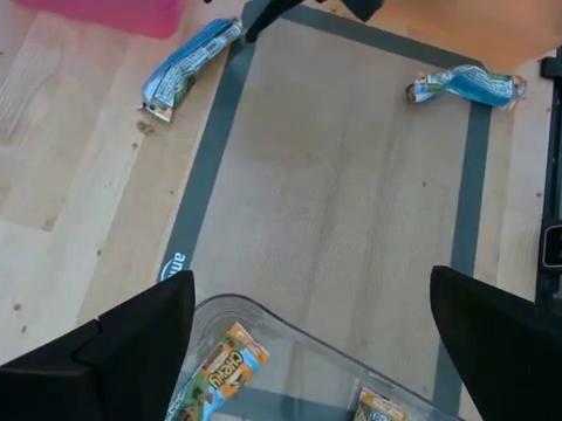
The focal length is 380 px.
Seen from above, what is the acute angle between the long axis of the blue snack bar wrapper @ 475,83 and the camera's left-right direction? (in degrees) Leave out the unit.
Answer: 2
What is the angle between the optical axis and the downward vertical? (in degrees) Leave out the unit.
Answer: 16
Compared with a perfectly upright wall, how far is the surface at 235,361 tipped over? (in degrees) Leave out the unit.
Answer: 84
